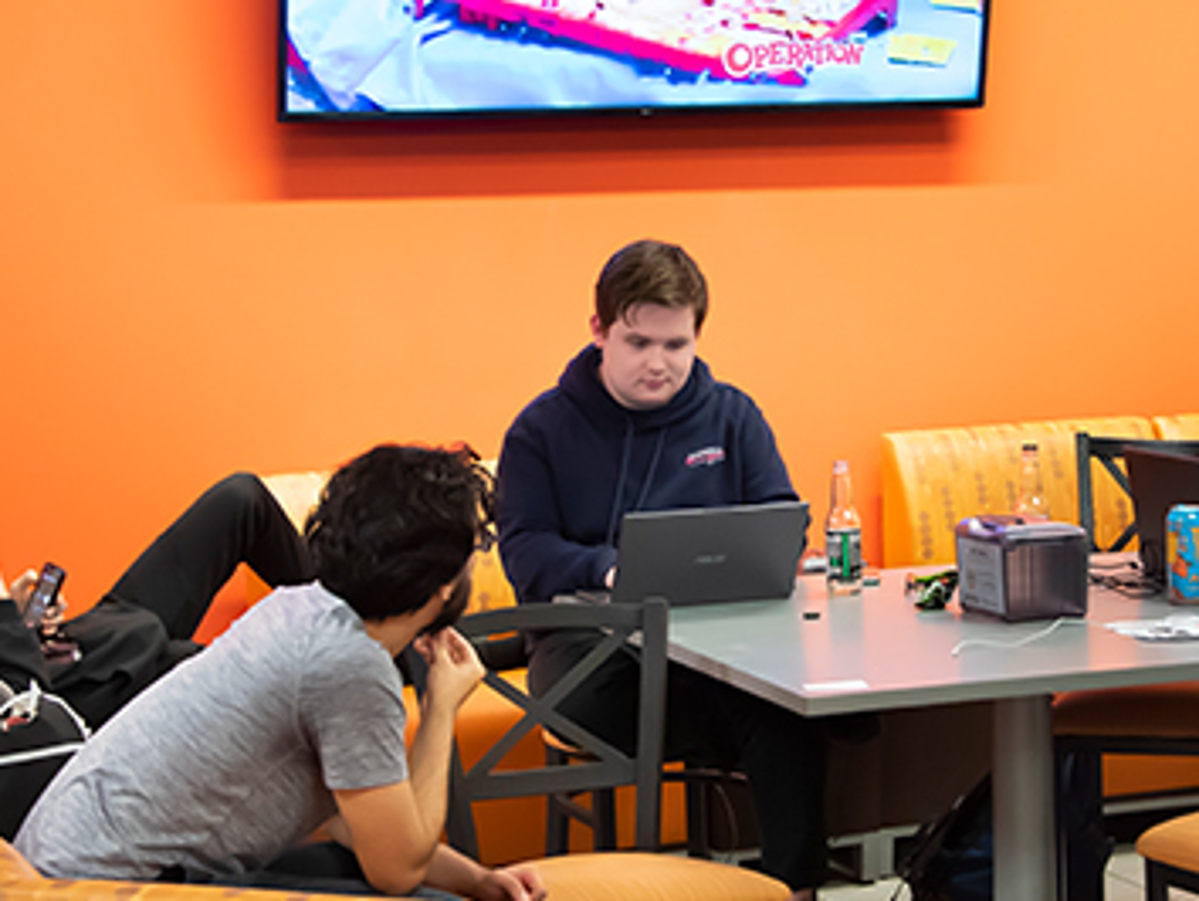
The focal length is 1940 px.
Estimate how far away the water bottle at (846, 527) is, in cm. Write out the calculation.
Endpoints: (840, 459), (845, 594)
Actual span ≈ 25.1 cm
Span in pixels = √((845 - 840)² + (594 - 459)²) = 135 px
Depth = focal length × actual span / span in pixels = 1940 × 25.1 / 135 = 360.7 cm
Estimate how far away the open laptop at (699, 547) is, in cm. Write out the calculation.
Endpoints: (616, 561), (805, 548)
Actual span ≈ 33.0 cm
Span in pixels = √((805 - 616)² + (561 - 548)²) = 189 px
Depth = focal length × actual span / span in pixels = 1940 × 33.0 / 189 = 338.7 cm
